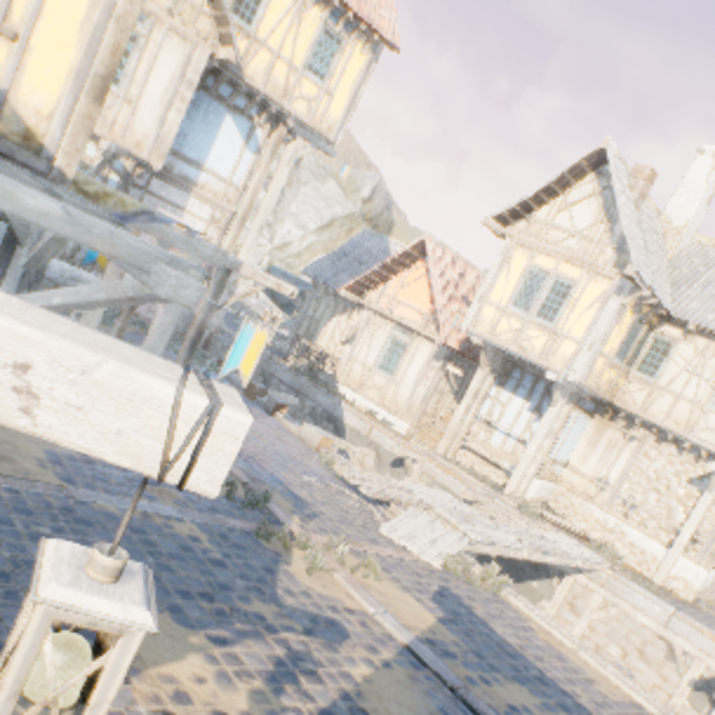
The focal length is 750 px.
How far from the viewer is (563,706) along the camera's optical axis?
28.6 feet

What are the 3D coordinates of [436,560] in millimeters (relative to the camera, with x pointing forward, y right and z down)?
(11986, 1288, 3358)

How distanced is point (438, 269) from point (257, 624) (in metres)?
19.6

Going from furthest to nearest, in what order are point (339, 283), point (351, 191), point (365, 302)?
point (351, 191), point (339, 283), point (365, 302)

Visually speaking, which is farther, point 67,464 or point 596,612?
point 596,612

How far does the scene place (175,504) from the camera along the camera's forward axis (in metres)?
9.27

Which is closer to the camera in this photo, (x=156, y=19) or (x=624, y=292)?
(x=156, y=19)

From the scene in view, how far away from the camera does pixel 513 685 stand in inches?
341

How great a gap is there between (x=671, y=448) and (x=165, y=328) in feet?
52.9

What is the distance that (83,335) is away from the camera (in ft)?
5.12

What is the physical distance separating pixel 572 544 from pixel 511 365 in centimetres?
669

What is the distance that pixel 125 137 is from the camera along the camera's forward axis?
18.4 m

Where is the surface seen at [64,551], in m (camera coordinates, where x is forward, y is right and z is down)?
(1.82, -0.72, 0.49)

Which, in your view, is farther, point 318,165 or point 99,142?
point 318,165

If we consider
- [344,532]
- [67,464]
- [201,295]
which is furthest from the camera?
[344,532]

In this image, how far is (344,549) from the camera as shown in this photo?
32.8ft

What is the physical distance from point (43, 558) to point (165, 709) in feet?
13.3

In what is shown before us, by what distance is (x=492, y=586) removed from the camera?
40.0ft

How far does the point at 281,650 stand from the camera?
686 cm

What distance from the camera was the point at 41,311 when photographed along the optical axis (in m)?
1.59

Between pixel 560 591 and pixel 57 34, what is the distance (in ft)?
55.2

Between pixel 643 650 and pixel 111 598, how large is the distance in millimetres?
18783

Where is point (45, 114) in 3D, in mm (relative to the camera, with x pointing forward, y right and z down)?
(7588, -3001, -2294)
